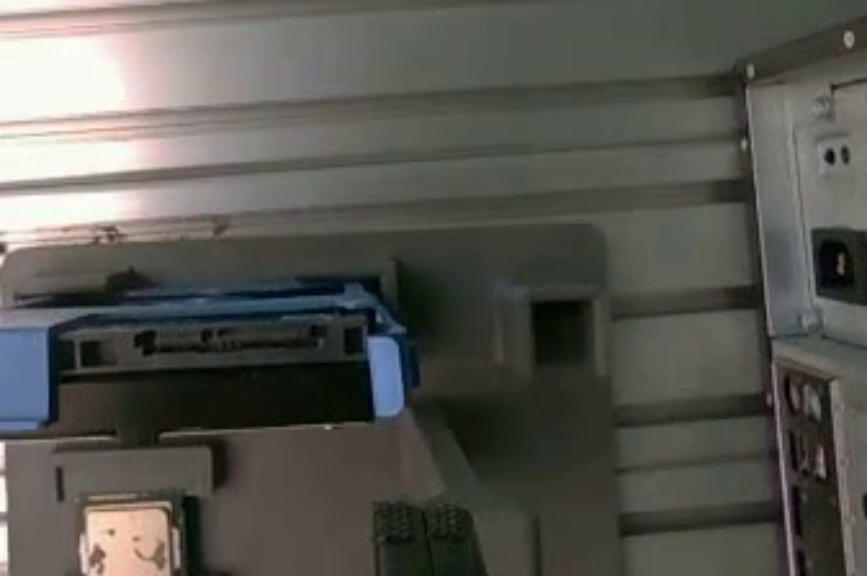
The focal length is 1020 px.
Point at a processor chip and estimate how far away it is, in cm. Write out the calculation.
Position in the image: (127, 538)
Endpoints: (80, 552), (175, 547)
Apparent span = √((175 − 80)² + (552 − 547)²) = 95 px
Actual span ≈ 3.2 cm
Depth = focal length × actual span / apparent span = 1020 × 3.2 / 95 = 34.4 cm
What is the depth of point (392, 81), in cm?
37.8
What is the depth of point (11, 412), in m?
0.211
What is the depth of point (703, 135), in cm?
38.0
